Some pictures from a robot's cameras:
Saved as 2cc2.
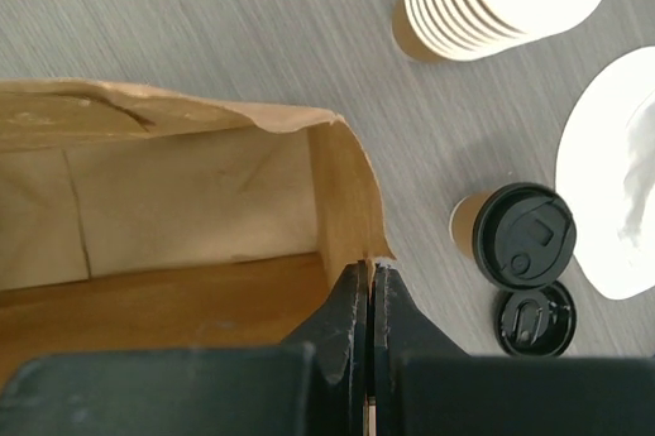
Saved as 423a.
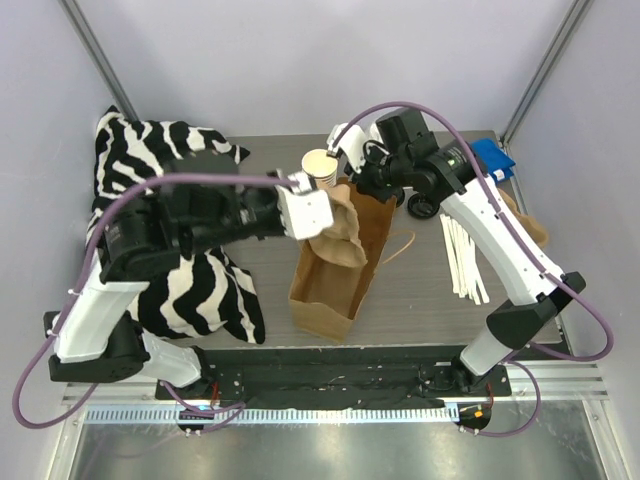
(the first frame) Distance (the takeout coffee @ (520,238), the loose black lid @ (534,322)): 16.2 cm.
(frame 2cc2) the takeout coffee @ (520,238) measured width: 8.2 cm.
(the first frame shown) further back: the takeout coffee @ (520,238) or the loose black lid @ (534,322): The loose black lid.
